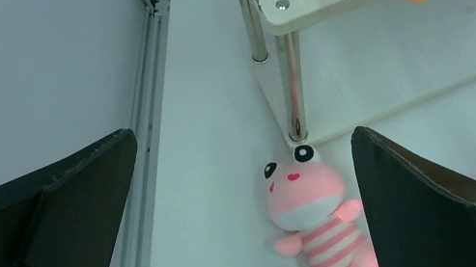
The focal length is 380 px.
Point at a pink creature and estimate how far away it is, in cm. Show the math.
Position in the image: (304, 189)
Edges: (275, 247), (351, 199)
Size in the image = √((351 − 275)² + (247 − 199)²) = 90 px
Actual size ≈ 12.4 cm
Depth = focal length × actual size / size in the image = 380 × 12.4 / 90 = 52.4 cm
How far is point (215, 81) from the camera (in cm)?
72.0
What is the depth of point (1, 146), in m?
0.427
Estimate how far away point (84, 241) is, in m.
0.103
